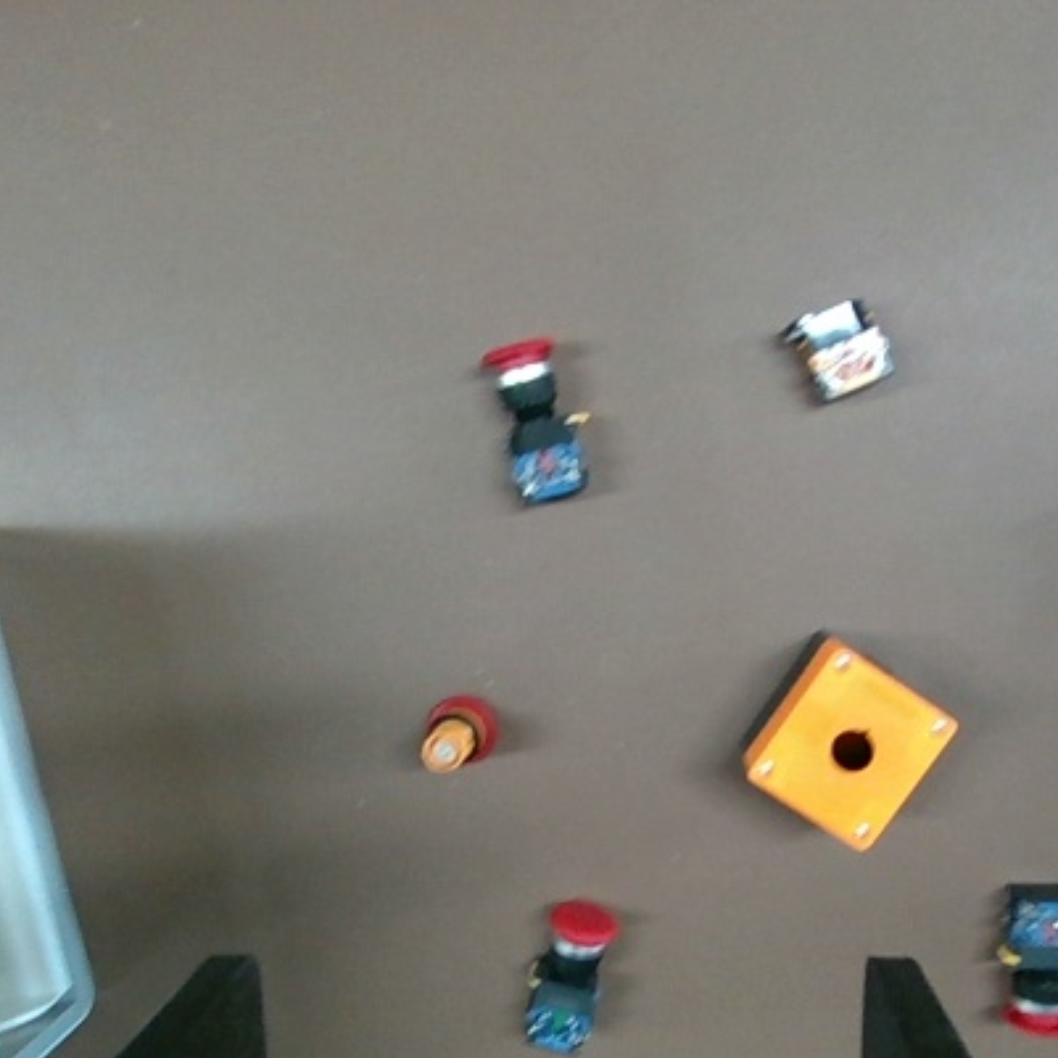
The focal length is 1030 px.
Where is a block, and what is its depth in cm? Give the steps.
Location: (842, 745)
Opposite edges: (798, 812), (890, 676)
Span in pixels = √((890 − 798)² + (812 − 676)²) = 164 px
True span ≈ 8.0 cm
Depth = focal length × true span / span in pixels = 1030 × 8.0 / 164 = 50.2 cm
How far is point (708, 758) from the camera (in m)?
0.563
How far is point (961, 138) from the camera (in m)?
0.506
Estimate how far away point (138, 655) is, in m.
0.559
